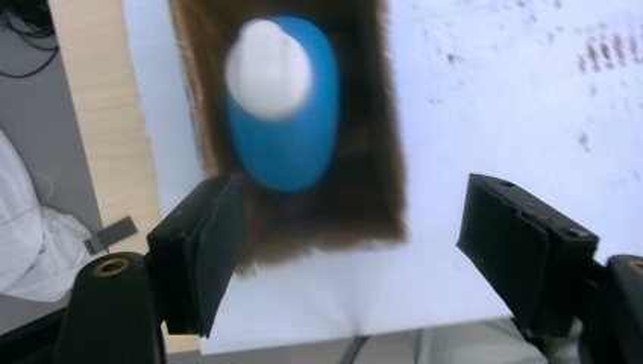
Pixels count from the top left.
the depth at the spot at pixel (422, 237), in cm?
32.4 cm
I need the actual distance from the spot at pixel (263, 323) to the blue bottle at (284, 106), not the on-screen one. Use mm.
278 mm
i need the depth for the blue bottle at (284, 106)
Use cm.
13.9 cm
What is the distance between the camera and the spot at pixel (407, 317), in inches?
13.1 in
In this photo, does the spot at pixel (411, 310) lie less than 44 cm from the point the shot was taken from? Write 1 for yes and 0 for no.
1
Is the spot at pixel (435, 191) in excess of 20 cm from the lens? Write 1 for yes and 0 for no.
1
